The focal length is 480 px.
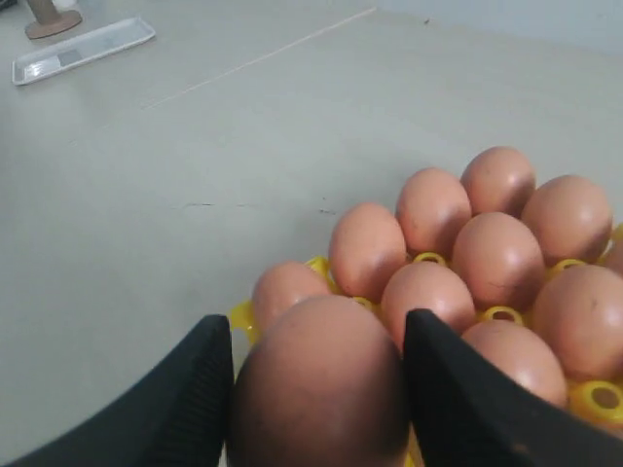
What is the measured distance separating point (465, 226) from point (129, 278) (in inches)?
10.10

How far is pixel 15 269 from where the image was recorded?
41.2 cm

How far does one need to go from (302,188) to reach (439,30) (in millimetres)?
354

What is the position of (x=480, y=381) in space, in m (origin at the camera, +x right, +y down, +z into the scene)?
(0.029, 0.028, 0.082)

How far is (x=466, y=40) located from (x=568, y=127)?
9.10 inches

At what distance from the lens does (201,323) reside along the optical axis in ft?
0.360

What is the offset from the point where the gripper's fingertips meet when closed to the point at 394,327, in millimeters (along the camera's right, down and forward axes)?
(36, 16, 94)

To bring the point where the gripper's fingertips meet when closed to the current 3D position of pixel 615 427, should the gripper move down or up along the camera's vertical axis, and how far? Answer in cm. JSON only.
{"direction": "down", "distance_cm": 4.4}

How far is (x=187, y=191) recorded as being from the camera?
0.453 metres

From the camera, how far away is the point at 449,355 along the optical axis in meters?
0.092

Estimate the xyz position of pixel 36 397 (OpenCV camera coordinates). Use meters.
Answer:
(-0.171, 0.114, 0.303)

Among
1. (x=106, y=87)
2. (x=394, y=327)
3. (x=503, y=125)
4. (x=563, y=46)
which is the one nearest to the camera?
(x=394, y=327)

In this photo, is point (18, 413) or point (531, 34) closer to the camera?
point (18, 413)

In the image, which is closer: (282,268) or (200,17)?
(282,268)

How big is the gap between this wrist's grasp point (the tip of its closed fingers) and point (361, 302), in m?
0.126

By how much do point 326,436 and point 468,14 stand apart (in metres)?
0.636

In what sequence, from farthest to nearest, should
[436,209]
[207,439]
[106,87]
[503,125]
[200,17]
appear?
[200,17]
[106,87]
[503,125]
[436,209]
[207,439]

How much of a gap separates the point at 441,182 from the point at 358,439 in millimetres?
197

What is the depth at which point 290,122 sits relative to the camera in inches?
20.51

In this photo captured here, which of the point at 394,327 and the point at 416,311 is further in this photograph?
the point at 394,327

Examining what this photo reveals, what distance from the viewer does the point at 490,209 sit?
10.89 inches

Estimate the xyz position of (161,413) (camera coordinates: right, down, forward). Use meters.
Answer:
(-0.023, 0.031, 0.075)

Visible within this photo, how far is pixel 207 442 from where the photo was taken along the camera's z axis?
0.096 m

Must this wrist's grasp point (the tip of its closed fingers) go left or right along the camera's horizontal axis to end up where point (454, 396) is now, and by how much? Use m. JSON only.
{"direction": "right", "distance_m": 0.023}

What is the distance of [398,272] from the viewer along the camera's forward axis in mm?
226

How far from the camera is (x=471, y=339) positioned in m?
0.193

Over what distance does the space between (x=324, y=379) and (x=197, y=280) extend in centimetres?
27.1
